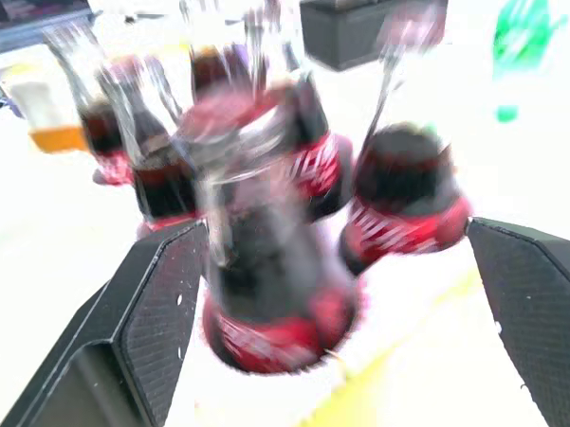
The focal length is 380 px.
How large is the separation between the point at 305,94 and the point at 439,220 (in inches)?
3.75

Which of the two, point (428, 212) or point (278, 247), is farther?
point (428, 212)

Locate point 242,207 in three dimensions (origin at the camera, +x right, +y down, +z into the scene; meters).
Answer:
(-0.012, -0.002, 0.111)

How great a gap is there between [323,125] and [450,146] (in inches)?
3.09

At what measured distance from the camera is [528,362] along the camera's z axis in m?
0.078

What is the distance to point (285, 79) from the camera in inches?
7.62

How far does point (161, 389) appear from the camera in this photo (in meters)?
0.069

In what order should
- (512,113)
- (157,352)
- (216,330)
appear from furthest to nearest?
(512,113)
(216,330)
(157,352)

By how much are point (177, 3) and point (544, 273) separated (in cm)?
25.4

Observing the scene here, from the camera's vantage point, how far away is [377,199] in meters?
0.167

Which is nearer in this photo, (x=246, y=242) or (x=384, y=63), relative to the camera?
(x=246, y=242)

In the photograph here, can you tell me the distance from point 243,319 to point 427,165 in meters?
0.094

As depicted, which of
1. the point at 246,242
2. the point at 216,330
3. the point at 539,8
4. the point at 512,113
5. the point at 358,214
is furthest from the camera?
the point at 512,113

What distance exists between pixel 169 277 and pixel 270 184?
0.046 meters

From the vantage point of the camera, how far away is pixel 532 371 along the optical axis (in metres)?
0.077

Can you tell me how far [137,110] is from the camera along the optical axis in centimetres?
16.0

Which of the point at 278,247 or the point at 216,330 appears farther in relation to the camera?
the point at 216,330

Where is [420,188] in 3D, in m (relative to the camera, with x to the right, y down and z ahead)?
(0.056, -0.010, 0.157)

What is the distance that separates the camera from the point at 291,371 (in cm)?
13.0

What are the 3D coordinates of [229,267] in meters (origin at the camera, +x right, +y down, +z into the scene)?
(-0.018, 0.017, 0.123)

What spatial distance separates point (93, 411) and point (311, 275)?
82 mm

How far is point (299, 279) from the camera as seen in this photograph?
126 mm

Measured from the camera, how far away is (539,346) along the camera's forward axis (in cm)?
7.4
